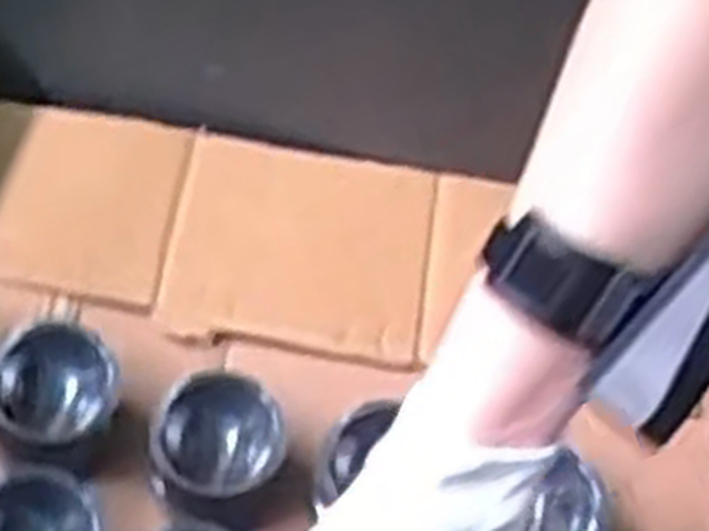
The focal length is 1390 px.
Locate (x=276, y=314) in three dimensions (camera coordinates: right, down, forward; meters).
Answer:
(-0.055, 0.034, 0.975)

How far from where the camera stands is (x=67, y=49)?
1.01 m

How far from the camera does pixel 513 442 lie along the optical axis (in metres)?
0.53

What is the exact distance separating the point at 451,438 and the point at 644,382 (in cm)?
8.0

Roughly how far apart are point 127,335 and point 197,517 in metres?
0.17

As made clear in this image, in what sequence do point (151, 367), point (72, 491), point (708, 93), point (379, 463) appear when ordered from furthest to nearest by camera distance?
point (151, 367) → point (72, 491) → point (379, 463) → point (708, 93)

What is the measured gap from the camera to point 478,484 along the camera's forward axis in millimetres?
533

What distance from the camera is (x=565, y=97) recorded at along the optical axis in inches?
20.12

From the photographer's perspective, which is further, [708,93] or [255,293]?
[255,293]

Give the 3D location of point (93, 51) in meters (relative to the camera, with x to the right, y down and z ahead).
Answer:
(-0.192, -0.158, 1.015)

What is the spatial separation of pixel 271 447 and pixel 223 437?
3.9 cm

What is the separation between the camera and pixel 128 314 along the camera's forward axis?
955 millimetres

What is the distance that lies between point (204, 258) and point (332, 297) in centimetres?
9.5

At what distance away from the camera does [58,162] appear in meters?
1.02

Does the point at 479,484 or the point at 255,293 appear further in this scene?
the point at 255,293

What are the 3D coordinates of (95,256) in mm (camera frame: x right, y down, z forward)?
(-183, -6, 975)

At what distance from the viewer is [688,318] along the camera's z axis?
0.49 metres

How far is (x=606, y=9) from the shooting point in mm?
501

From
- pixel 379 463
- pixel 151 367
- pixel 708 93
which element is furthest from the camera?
pixel 151 367

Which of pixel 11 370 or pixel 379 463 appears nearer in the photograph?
pixel 379 463

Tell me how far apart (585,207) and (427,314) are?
49.3 cm

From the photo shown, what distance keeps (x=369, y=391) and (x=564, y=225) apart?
18.23 inches

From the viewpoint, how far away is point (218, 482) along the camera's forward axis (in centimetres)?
87.3
